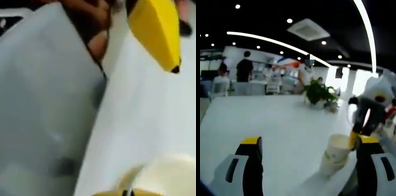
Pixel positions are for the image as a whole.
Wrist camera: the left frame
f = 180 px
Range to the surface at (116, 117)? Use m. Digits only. 0.298
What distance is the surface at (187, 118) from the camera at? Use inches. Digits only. 11.6
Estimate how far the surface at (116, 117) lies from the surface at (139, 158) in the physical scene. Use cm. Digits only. 7.7
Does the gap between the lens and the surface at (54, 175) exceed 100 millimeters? yes
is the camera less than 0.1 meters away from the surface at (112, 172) no
